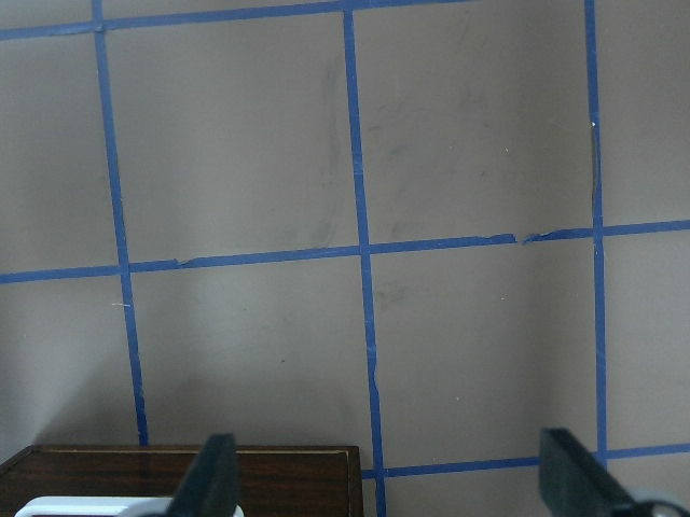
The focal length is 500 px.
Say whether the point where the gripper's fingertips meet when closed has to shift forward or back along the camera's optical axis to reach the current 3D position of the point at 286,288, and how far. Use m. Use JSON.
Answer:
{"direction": "forward", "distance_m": 0.348}

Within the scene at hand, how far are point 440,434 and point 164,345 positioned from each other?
301mm

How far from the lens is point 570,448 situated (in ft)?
0.42

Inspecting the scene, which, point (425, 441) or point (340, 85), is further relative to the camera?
point (425, 441)

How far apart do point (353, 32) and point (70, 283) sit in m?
0.38

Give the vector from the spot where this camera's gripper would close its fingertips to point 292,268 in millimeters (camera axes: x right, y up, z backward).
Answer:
(-70, 46, -346)

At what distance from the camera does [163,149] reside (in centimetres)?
49.4

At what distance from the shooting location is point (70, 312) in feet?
1.67

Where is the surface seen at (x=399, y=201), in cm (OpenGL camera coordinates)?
(4.9, 5.3, -50.0)

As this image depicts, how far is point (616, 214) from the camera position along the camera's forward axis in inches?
19.76

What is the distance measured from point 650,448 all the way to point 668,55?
1.328 ft

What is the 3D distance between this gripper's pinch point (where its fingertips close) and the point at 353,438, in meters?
0.39

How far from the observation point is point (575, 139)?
1.623ft

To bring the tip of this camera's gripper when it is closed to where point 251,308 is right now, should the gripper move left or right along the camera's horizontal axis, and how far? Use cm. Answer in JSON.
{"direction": "left", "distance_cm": 11.2}

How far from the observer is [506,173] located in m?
0.50

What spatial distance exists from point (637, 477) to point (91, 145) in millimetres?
664

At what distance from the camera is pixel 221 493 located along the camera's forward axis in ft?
0.42

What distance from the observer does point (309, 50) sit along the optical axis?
0.49m

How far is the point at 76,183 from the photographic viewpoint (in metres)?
0.50

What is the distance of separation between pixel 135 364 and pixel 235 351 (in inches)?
4.12

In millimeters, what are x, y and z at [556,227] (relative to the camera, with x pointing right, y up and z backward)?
(208, 28, -503)

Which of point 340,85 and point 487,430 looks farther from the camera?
point 487,430

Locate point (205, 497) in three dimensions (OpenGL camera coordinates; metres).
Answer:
(-0.033, -0.055, -0.113)

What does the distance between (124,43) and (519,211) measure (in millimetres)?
423
